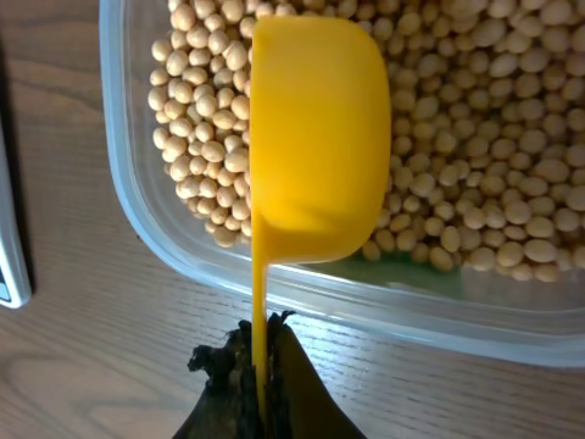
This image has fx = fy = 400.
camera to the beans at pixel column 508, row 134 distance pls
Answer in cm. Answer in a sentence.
The depth is 12.4 cm.
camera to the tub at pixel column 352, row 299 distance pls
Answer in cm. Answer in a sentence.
The depth is 11.8 cm.
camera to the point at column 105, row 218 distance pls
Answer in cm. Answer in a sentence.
The depth is 22.9 cm.
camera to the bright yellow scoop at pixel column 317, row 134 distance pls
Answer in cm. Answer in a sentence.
The depth is 8.6 cm.
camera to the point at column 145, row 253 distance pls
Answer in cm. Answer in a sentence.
The depth is 22.7 cm.
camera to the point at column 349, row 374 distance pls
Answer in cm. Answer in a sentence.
The depth is 20.6 cm.
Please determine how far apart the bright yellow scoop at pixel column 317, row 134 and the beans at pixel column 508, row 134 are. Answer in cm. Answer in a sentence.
It comes to 7.0 cm.
